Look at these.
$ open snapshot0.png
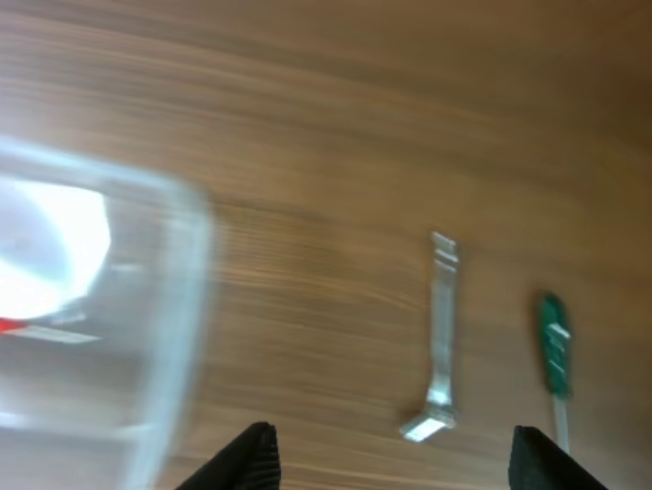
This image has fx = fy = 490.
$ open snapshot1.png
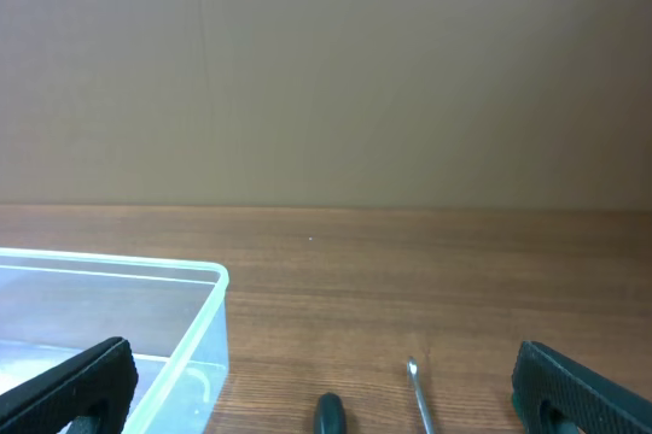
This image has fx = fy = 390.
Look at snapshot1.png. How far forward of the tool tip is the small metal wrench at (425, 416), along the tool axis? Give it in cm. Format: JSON {"value_cm": 13.1}
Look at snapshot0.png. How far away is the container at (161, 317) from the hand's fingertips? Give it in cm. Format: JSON {"value_cm": 27.7}
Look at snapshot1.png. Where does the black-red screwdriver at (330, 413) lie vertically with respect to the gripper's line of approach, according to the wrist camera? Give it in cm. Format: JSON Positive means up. {"up_cm": -17.9}
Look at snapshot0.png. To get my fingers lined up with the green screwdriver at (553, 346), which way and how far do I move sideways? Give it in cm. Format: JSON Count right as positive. {"right_cm": 11.3}
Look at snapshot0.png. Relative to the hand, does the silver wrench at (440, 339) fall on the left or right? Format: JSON {"value": "right"}
